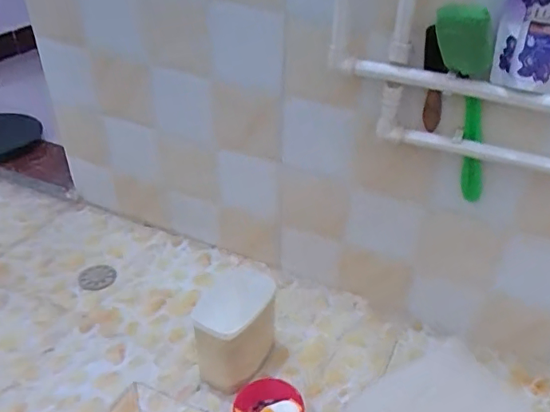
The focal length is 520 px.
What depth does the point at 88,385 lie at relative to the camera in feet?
3.12

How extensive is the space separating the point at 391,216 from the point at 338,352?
283 mm

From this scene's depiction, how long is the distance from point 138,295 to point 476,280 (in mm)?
679

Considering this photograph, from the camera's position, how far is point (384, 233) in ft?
3.50

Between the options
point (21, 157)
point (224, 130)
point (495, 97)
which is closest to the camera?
point (495, 97)

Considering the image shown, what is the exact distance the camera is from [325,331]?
104.4 cm

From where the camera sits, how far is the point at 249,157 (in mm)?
1065

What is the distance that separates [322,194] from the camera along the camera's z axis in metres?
1.06

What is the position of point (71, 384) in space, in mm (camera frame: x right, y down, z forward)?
(-356, 314, 956)

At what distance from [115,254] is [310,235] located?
44.5cm

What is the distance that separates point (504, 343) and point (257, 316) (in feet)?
1.61

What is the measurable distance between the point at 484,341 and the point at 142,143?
2.840ft

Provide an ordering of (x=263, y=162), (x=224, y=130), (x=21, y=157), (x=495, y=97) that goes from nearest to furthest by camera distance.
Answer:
(x=495, y=97), (x=263, y=162), (x=224, y=130), (x=21, y=157)

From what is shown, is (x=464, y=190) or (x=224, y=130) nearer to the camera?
(x=464, y=190)

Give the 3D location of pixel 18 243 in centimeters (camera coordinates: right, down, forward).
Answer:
(-57.3, 8.3, 122.9)

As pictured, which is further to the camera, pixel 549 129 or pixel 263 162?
pixel 263 162

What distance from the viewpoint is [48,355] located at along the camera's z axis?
1.00m

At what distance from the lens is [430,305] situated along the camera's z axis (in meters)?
1.05

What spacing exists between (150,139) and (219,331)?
52.1 centimetres

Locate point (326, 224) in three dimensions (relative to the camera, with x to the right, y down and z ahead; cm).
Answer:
(10.8, 3.9, 109.8)

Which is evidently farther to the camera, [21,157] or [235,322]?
[21,157]

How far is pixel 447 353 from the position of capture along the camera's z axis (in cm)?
93.3

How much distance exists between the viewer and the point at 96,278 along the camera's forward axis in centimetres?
113.7
